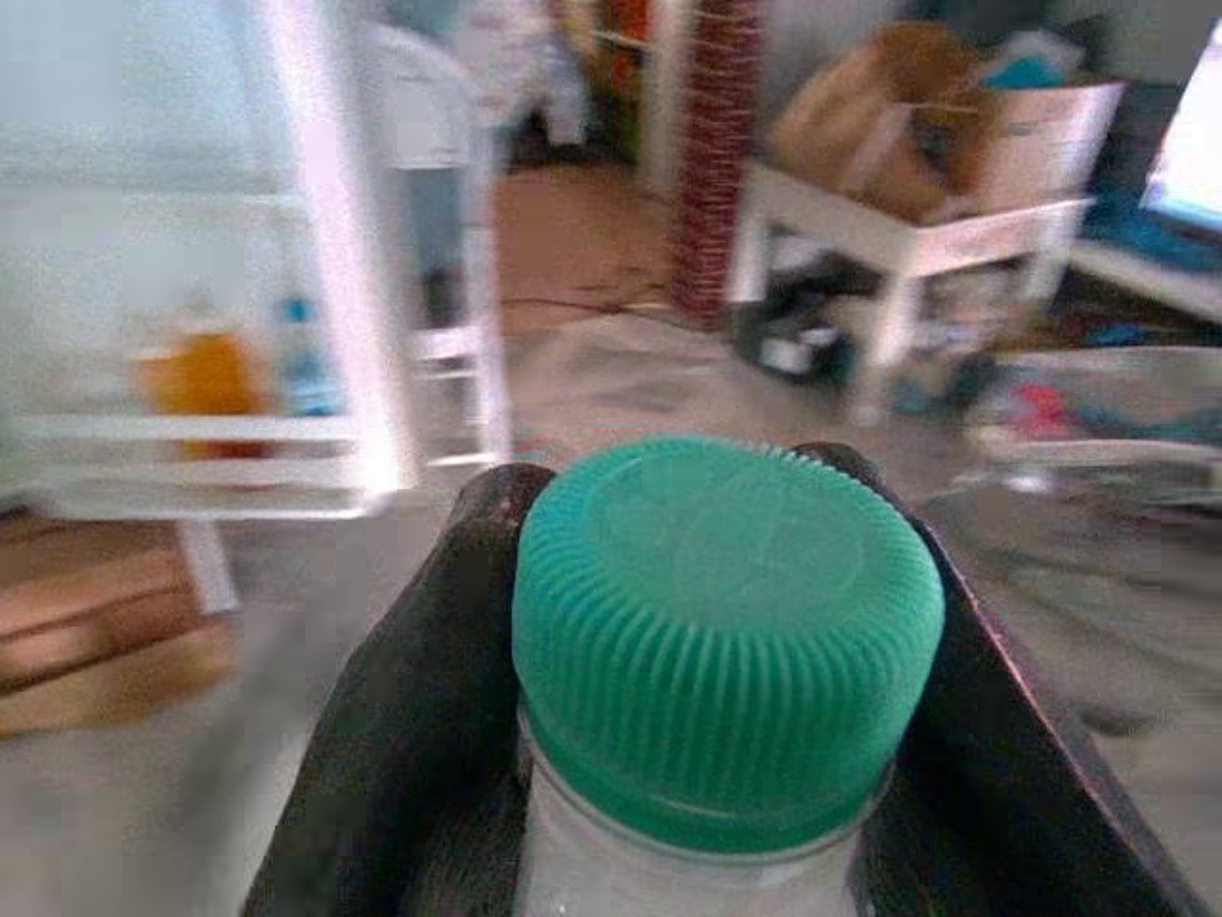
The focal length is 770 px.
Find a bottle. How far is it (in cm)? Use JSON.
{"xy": [312, 392], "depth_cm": 76.1}
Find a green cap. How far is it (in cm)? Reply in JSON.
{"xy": [728, 606], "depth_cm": 5.8}
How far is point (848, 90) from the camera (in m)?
1.29
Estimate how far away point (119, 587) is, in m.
0.92
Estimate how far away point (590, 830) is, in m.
0.06
